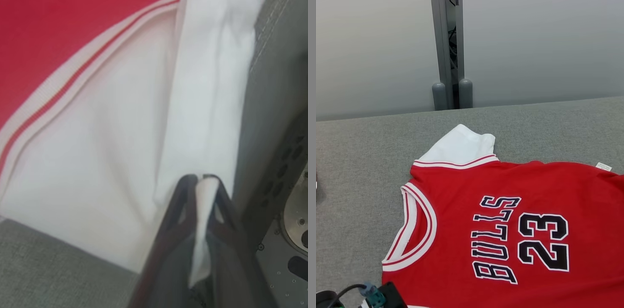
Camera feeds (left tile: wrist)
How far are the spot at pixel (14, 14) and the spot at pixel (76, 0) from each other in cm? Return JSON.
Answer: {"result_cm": 3.1}
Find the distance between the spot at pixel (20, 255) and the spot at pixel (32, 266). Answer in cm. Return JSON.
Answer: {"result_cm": 0.8}
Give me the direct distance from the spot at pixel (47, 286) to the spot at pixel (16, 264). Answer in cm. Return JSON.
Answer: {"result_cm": 1.9}
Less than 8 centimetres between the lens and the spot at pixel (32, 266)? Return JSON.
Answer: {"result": false}
